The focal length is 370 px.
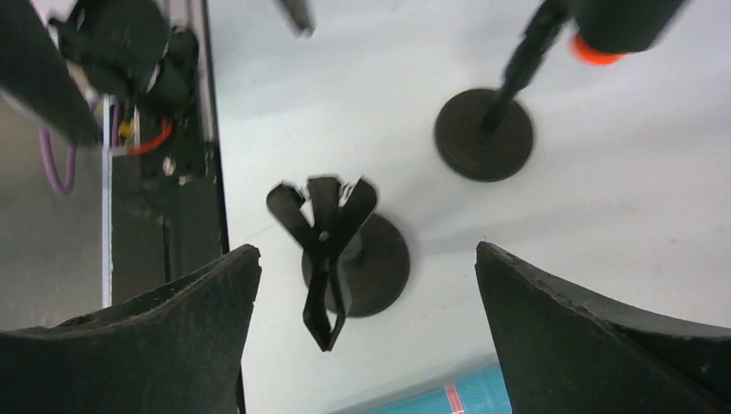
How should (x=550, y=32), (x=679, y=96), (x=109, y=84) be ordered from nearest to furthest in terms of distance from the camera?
(x=550, y=32) → (x=109, y=84) → (x=679, y=96)

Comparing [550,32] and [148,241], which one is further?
[148,241]

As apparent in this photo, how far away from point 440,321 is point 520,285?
275 mm

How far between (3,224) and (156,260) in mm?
189

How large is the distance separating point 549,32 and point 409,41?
23.0cm

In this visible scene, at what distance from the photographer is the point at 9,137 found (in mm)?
439

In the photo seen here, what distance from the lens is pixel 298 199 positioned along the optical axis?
0.17 m

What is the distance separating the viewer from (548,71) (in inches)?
17.14

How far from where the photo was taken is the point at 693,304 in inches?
14.18

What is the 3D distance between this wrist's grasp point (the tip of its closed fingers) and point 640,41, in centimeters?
19.1

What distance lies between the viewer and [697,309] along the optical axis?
1.178ft

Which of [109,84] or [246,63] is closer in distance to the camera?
[109,84]

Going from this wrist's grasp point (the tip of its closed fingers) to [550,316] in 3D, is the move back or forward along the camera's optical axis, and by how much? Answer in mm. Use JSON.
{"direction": "back", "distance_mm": 60}

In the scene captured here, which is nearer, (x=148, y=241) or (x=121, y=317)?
(x=121, y=317)

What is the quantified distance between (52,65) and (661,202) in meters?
0.50

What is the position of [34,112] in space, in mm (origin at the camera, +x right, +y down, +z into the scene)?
(-111, -32, 122)

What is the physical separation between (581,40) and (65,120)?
263 mm

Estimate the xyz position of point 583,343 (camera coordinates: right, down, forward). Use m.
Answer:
(0.044, 0.028, 0.076)

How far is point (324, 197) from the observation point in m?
0.17

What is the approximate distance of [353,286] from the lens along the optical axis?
0.36 m

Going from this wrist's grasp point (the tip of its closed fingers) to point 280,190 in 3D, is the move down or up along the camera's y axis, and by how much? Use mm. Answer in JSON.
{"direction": "up", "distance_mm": 26}

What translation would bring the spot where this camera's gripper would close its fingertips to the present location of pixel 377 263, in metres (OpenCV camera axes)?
(0.010, 0.038, 0.220)

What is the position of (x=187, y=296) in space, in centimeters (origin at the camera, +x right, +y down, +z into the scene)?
(-4.4, 2.1, 8.9)

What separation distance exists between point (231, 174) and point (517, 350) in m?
0.37

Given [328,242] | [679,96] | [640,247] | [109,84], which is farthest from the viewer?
[679,96]

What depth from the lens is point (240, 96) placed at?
443mm

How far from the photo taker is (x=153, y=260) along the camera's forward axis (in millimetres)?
387
